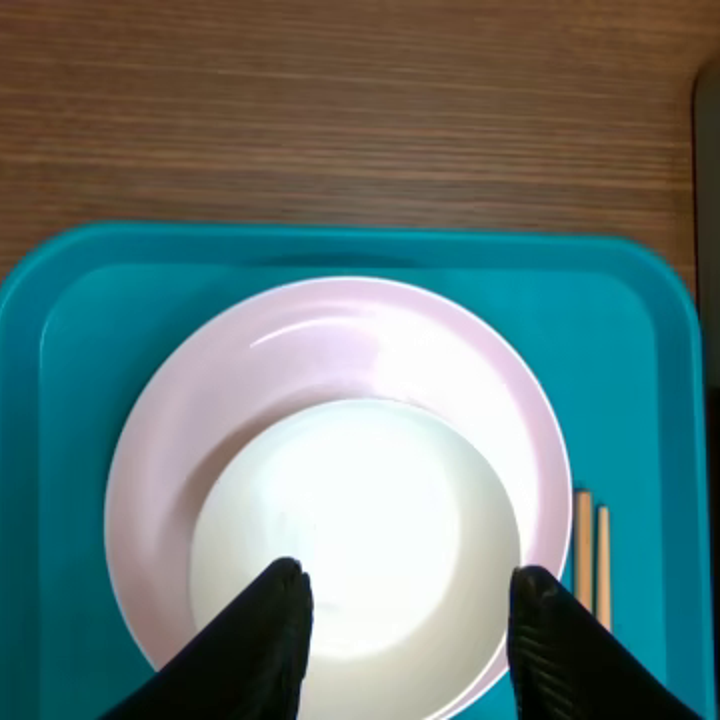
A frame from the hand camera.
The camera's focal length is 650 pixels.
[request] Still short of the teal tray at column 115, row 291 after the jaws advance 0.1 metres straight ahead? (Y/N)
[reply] Y.
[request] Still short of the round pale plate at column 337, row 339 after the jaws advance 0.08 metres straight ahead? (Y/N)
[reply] Y.
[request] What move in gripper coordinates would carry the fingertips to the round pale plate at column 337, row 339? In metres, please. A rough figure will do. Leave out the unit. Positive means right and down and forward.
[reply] -0.03, 0.04, 0.17
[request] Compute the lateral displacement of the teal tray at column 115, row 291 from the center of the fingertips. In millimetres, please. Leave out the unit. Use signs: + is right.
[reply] -119
